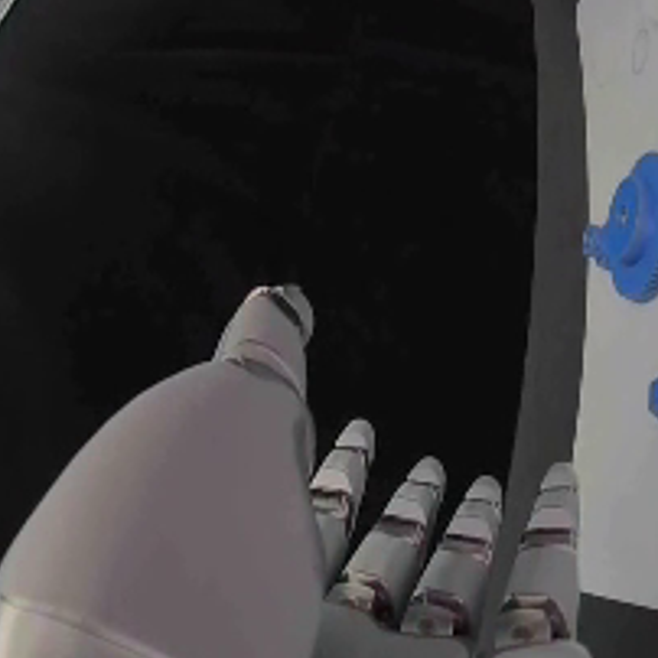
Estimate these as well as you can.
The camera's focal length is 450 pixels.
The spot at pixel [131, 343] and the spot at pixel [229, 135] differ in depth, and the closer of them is the spot at pixel [131, 343].
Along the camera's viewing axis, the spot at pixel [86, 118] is eighty-seven centimetres out.
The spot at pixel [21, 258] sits seventy-seven centimetres from the camera.
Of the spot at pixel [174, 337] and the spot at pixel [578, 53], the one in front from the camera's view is the spot at pixel [578, 53].
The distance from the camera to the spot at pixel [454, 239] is sixty-seven centimetres.
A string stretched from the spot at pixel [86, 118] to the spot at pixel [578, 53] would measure ninety-six centimetres.
